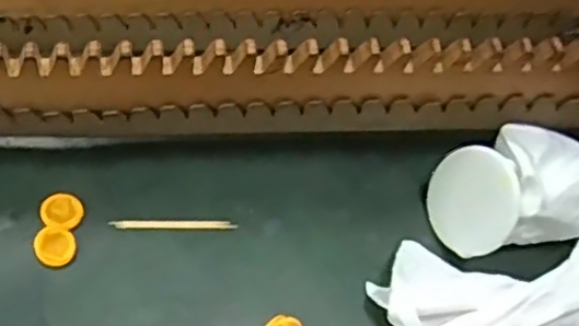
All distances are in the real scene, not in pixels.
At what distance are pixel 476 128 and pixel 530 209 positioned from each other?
51 mm

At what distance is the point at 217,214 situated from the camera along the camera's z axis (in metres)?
0.35

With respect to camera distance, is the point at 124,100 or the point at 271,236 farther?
the point at 271,236

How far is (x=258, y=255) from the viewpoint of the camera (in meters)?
0.35

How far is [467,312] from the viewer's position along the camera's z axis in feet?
1.13

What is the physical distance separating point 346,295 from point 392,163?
8.1 centimetres

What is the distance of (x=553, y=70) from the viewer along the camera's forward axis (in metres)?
0.36

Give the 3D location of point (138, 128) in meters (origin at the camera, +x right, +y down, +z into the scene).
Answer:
(-0.076, -0.017, 0.339)

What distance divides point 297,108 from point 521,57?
103 millimetres

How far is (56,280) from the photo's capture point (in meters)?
0.32

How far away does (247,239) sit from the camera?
0.35 m

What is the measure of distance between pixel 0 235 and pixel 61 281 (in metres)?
0.04

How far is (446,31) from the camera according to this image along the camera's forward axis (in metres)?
0.40

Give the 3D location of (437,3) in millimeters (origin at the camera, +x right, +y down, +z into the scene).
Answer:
(73, -82, 386)

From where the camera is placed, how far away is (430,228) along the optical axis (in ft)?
1.25

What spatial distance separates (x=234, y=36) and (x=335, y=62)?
70mm

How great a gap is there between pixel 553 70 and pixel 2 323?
28.6 cm

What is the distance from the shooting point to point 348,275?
0.36 metres

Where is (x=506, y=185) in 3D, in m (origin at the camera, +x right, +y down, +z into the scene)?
(0.097, 0.011, 0.349)
